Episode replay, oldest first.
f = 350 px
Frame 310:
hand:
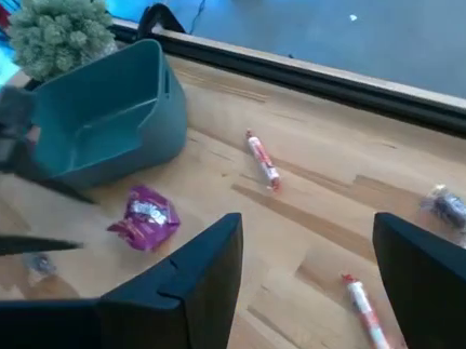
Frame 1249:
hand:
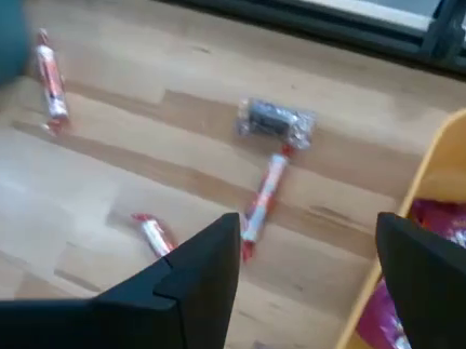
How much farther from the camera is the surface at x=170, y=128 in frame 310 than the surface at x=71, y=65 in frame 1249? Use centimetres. 9.4 cm
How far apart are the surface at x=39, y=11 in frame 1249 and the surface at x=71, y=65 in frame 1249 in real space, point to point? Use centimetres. ~6.5 cm
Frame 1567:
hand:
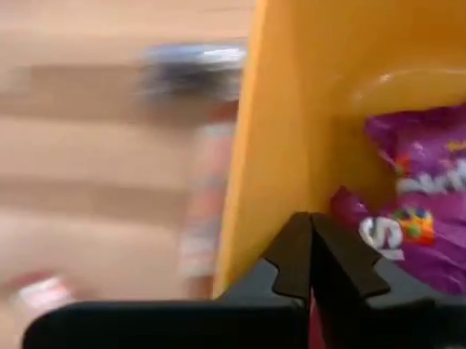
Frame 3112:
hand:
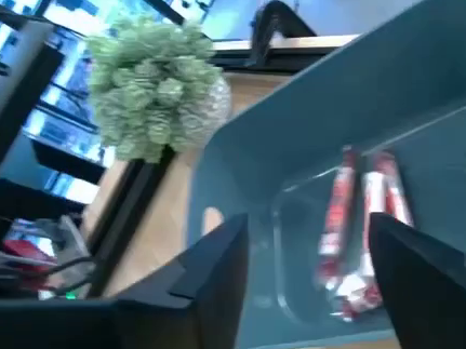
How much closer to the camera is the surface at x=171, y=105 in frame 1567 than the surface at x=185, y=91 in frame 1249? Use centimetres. 11.7 cm
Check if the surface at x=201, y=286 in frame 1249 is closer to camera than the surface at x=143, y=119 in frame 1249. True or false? true
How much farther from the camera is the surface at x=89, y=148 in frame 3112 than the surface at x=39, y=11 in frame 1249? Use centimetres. 302.2 cm
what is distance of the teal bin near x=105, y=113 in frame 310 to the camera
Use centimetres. ~52.9 cm
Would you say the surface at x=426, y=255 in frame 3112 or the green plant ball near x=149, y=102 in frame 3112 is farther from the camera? the green plant ball near x=149, y=102 in frame 3112
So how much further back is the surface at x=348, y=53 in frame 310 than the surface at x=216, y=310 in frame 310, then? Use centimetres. ~145.9 cm
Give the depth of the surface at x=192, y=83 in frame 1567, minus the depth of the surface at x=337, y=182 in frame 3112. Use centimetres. -8.4 cm
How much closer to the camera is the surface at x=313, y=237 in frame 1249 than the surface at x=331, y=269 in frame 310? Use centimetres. 5.6 cm
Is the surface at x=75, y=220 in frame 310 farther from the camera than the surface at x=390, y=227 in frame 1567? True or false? true
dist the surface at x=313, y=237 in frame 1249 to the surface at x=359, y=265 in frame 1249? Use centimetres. ~3.6 cm
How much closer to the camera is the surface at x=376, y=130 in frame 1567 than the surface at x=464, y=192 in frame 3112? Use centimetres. 5.3 cm
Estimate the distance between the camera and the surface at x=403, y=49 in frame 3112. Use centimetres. ~17.9 cm
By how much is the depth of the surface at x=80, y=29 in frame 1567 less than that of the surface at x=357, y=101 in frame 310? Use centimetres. 18.0 cm
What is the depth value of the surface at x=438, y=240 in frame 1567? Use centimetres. ~10.2 cm
